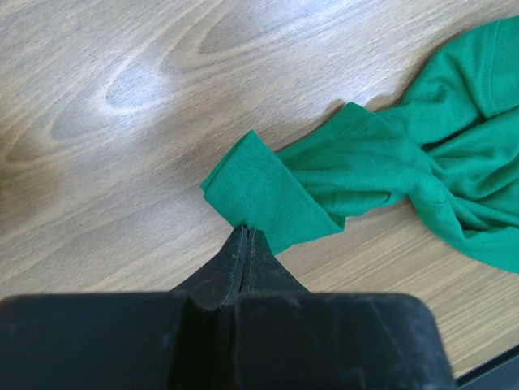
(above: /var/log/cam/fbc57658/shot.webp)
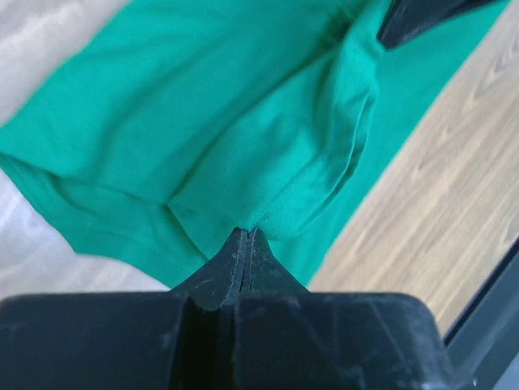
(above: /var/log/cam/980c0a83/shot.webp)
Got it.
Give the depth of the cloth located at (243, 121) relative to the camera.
20.7 cm or so.
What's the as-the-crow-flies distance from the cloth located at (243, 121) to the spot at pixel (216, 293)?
About 15.1 cm.
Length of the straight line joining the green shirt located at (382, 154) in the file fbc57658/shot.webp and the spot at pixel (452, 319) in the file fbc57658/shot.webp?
The distance is about 20.8 cm.
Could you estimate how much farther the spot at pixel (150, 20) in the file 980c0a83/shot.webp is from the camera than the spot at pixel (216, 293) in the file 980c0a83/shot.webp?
11.3 cm more distance.
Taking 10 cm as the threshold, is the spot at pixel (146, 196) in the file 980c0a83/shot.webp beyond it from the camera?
yes
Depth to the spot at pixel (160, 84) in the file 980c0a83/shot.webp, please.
Estimated at 19.7 cm.
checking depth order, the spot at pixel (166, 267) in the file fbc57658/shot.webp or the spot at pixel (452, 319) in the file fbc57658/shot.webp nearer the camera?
The nearer one is the spot at pixel (166, 267) in the file fbc57658/shot.webp.
